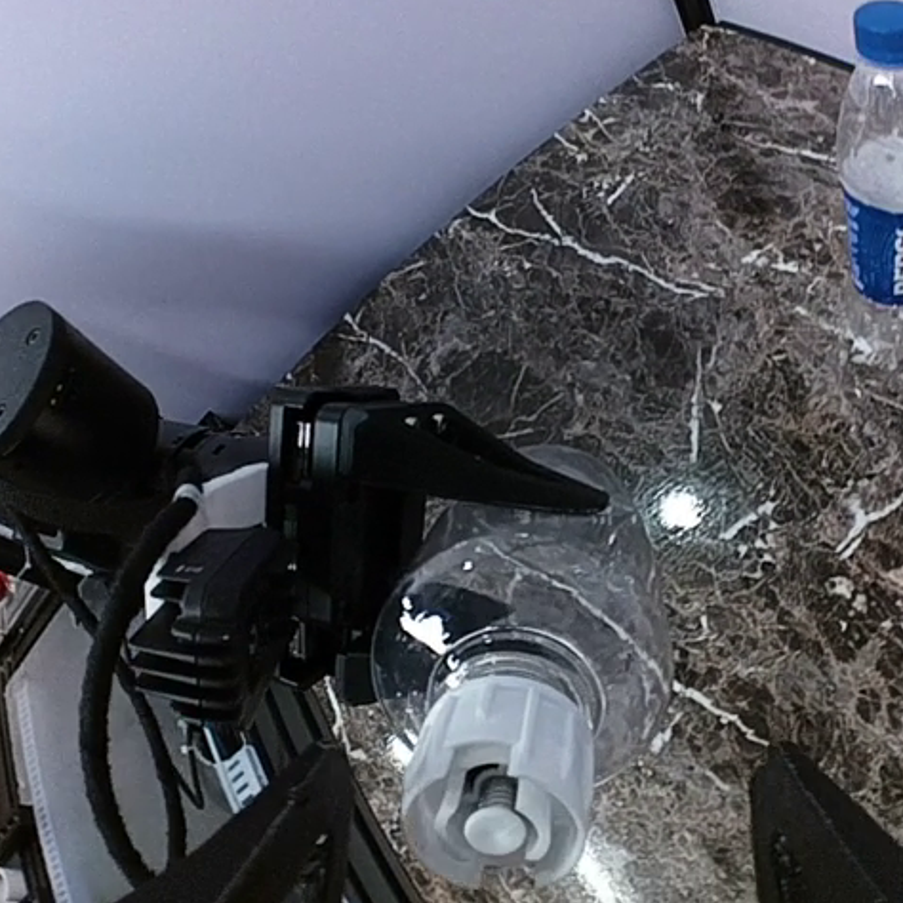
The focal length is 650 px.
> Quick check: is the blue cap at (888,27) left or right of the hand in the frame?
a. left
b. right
b.
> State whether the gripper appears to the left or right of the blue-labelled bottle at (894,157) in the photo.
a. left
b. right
a.
